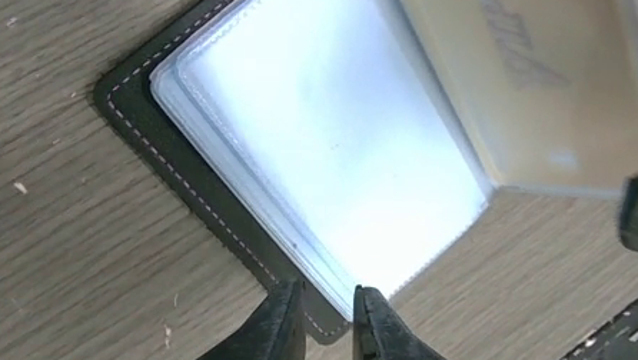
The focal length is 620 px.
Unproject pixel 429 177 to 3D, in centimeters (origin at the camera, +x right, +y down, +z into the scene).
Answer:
(3.3, 0.0, 18.1)

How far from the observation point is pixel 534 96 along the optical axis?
162mm

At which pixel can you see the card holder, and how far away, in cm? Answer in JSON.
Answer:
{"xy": [324, 140], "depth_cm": 16.3}

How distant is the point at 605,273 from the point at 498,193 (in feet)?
0.253

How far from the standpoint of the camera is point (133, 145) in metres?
0.151

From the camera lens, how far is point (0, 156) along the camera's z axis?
14.1cm

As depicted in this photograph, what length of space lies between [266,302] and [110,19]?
0.073 meters

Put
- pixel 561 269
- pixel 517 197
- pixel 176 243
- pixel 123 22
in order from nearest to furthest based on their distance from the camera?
pixel 123 22 < pixel 176 243 < pixel 517 197 < pixel 561 269

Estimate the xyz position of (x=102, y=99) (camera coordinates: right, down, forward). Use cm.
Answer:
(-4.9, -1.8, 14.4)

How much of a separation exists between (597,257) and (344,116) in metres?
0.140

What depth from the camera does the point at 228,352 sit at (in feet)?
0.320

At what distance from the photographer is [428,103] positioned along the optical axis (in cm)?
17.4

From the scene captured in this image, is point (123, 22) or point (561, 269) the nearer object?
point (123, 22)

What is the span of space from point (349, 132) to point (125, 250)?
6.6 cm

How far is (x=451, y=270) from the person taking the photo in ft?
0.690

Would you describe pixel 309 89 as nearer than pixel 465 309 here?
Yes

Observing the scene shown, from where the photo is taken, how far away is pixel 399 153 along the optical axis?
0.174 metres

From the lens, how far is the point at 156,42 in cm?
14.4
